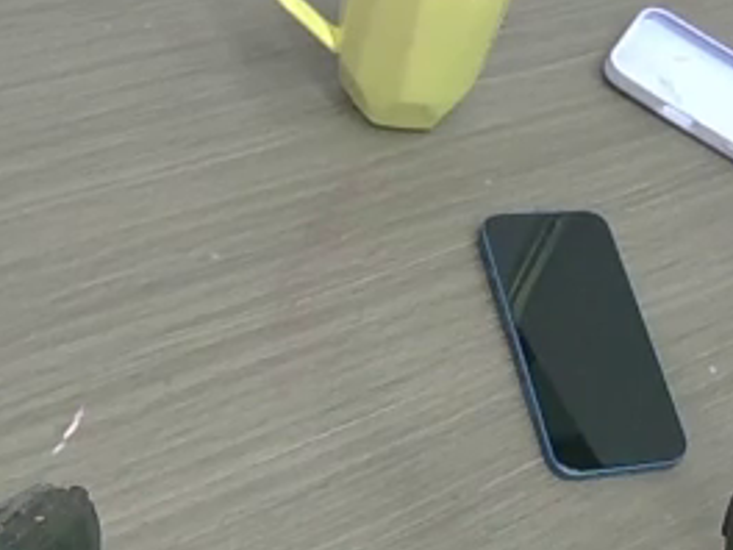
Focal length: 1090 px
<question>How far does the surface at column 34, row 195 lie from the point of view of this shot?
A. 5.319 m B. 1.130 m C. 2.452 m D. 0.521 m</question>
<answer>D. 0.521 m</answer>
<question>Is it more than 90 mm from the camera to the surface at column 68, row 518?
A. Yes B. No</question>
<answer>A. Yes</answer>
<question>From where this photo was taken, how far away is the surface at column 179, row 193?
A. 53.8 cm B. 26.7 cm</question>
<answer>A. 53.8 cm</answer>
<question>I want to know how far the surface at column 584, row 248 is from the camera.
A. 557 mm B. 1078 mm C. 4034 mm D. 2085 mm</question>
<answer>A. 557 mm</answer>
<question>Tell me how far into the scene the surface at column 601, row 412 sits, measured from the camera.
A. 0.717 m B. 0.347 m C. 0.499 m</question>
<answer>C. 0.499 m</answer>
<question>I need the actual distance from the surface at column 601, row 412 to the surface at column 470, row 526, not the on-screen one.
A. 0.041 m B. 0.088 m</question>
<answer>B. 0.088 m</answer>
